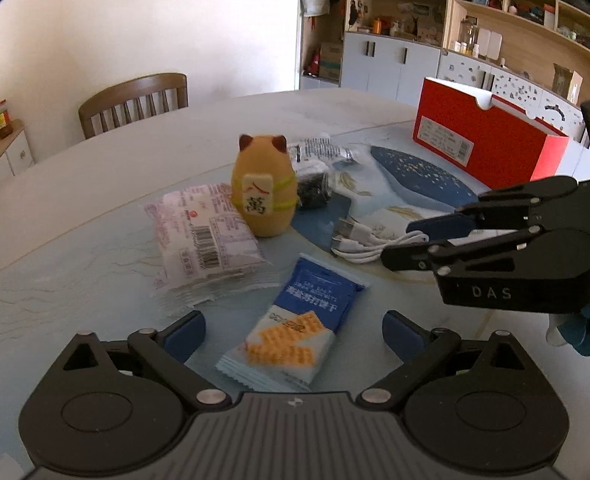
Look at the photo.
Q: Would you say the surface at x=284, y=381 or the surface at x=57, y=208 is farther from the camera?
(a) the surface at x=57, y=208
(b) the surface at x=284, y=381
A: (a) the surface at x=57, y=208
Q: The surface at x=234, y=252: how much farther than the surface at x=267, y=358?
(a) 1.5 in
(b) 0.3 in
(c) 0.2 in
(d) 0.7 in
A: (a) 1.5 in
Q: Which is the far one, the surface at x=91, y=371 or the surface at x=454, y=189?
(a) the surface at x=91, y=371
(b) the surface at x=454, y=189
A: (b) the surface at x=454, y=189
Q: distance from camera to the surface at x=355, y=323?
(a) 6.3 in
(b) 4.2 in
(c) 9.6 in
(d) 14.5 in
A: (a) 6.3 in
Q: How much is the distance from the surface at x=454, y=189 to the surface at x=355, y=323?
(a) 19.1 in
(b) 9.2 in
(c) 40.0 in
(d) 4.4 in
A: (b) 9.2 in
